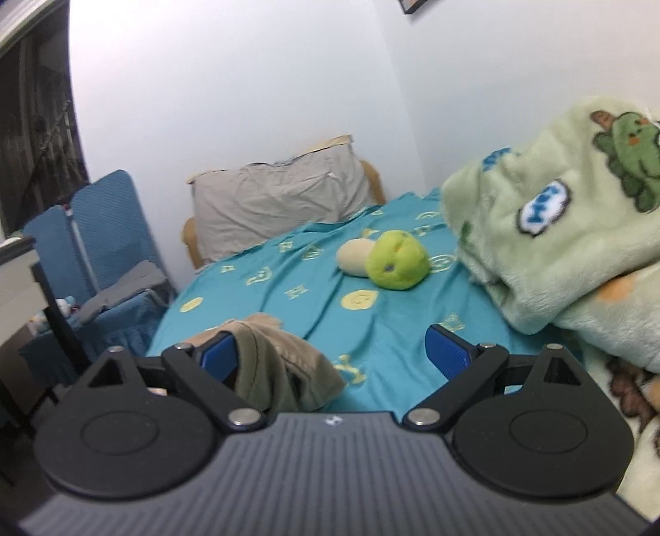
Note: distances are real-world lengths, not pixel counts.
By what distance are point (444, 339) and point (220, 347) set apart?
8.5cm

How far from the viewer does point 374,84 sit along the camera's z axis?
1263 millimetres

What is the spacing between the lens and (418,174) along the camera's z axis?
1.406 metres

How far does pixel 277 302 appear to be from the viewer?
0.622m

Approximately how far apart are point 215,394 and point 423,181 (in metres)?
1.483

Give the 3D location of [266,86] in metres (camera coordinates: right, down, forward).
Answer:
(-0.300, -0.735, 1.174)

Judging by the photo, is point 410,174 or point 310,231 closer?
point 310,231

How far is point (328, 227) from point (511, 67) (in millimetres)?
789

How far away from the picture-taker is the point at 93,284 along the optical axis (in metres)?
1.166

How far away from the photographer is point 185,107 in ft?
3.683

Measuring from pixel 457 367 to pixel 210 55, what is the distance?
58.47 inches

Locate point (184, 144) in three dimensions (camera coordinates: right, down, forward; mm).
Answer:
(-660, -481, 1164)

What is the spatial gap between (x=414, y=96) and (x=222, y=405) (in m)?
1.412

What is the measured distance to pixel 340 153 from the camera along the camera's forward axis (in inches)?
46.42

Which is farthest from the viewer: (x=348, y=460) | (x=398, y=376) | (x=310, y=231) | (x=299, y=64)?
(x=299, y=64)

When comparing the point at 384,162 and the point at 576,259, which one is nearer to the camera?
the point at 576,259

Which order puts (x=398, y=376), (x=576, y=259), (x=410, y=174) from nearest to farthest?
(x=576, y=259) → (x=398, y=376) → (x=410, y=174)

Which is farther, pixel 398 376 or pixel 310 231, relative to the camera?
pixel 310 231

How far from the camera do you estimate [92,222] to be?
1.094 meters

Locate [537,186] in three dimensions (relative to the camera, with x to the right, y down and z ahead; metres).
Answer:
(0.249, -0.084, 0.314)

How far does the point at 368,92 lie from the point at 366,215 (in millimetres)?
632

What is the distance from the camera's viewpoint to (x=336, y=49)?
1.187 meters

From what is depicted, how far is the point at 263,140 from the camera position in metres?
1.229
